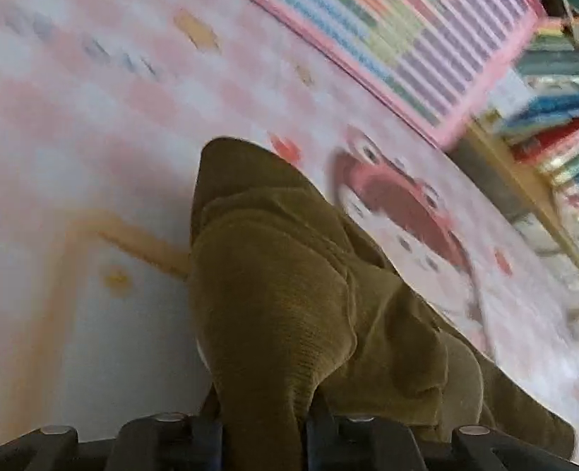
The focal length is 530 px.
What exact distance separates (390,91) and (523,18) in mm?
189

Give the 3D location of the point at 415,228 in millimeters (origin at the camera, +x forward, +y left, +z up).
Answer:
(422, -102, 6)

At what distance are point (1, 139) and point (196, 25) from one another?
0.193 meters

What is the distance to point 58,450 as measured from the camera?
0.265ft

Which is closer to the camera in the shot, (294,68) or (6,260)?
(6,260)

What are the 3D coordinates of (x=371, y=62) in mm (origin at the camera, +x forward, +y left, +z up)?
(492, -81, 169)

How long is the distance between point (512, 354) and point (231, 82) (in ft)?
1.122

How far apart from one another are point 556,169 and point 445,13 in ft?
1.376

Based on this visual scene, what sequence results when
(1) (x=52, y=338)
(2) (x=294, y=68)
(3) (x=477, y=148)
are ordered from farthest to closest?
1. (3) (x=477, y=148)
2. (2) (x=294, y=68)
3. (1) (x=52, y=338)

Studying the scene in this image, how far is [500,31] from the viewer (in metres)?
0.516

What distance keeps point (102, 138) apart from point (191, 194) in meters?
0.051

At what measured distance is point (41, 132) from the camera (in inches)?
8.07

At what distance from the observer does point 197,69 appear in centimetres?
31.4

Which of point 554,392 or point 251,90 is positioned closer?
point 251,90

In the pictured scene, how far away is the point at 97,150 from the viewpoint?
0.734 feet

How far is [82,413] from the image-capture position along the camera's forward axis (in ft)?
0.523

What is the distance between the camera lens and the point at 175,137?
10.47 inches

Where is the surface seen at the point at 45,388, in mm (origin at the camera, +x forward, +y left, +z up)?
(154, 80, -50)

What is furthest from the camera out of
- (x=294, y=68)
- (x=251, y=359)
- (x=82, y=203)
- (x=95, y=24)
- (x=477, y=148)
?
(x=477, y=148)

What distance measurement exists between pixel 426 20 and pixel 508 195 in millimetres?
304

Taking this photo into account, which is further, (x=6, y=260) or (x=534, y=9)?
(x=534, y=9)

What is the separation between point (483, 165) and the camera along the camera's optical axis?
65.3 cm

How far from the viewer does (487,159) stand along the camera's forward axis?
620mm
